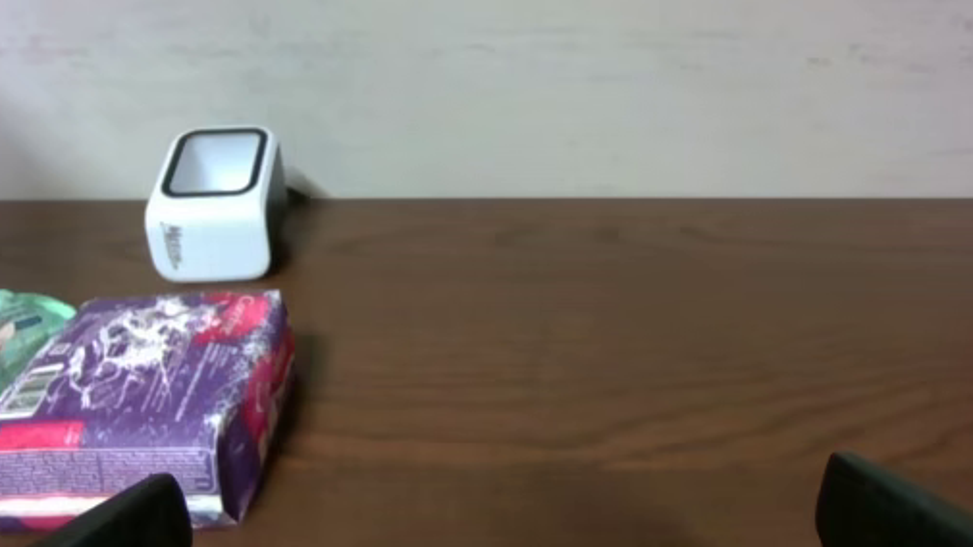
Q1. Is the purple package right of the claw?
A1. No.

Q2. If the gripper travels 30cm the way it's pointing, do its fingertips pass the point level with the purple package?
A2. Yes.

